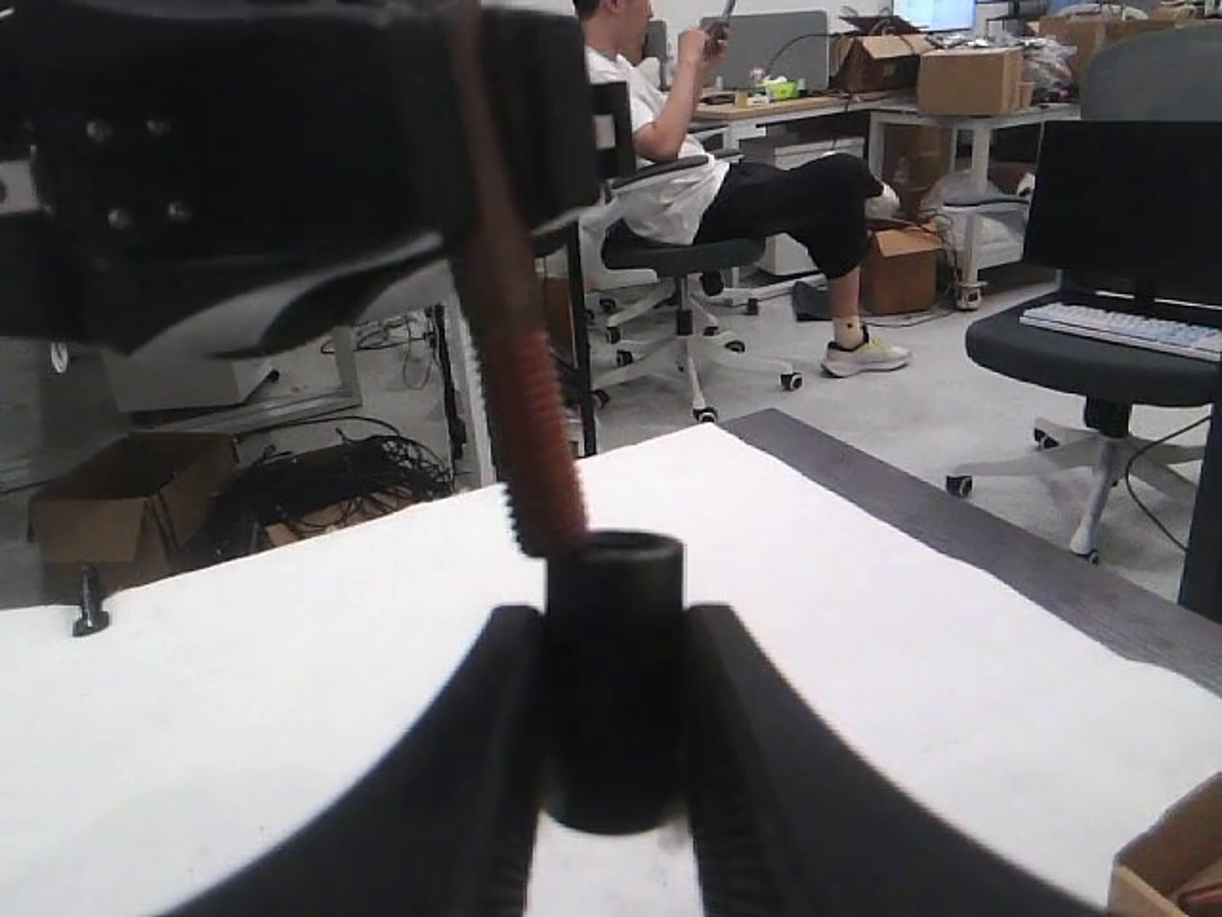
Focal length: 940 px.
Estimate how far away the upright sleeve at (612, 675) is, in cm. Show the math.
Real size ≈ 3.4 cm
Edge pixels: (612, 530), (612, 833)
Apparent size = 833 - 530 = 303 px
Depth = focal length * real size / apparent size = 940 * 3.4 / 303 = 10.5 cm
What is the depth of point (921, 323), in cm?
331.6
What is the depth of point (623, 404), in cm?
286.4
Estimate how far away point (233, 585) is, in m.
0.668
